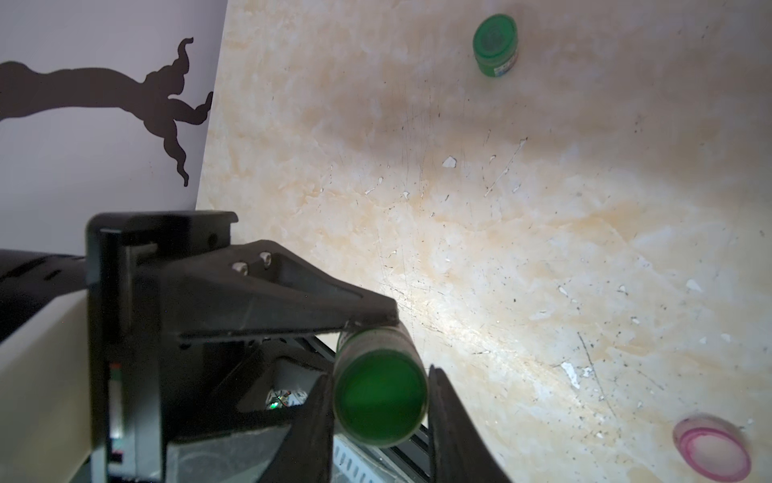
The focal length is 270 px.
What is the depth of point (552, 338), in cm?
23.7
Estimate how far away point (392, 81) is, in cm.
30.5
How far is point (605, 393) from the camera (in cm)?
22.0
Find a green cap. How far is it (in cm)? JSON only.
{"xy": [382, 395], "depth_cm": 8.9}
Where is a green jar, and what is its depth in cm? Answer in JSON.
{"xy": [494, 44], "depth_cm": 22.0}
